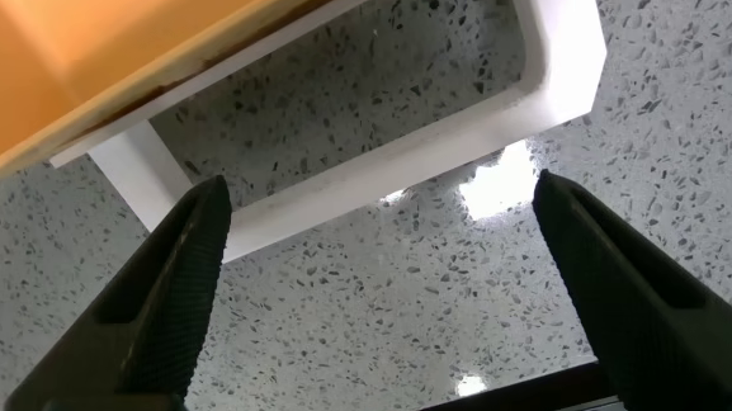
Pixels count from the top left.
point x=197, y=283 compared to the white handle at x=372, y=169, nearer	point x=197, y=283
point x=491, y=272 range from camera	0.175 m
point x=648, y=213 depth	0.161 m
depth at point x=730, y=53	0.138 m
